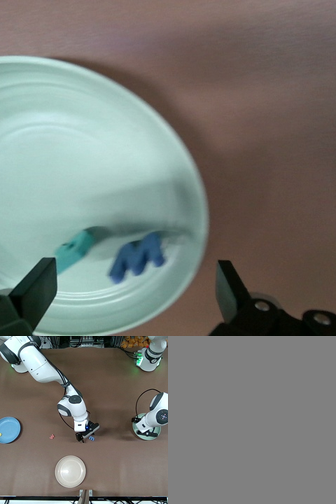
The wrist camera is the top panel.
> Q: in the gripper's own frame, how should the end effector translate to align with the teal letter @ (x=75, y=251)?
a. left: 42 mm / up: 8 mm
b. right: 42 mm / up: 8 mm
a
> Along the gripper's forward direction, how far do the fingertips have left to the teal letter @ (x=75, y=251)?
15 mm
